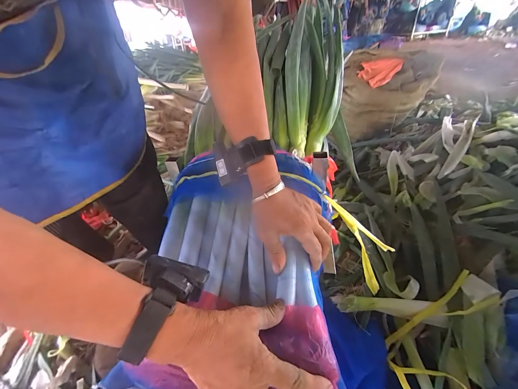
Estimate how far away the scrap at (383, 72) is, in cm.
108.0
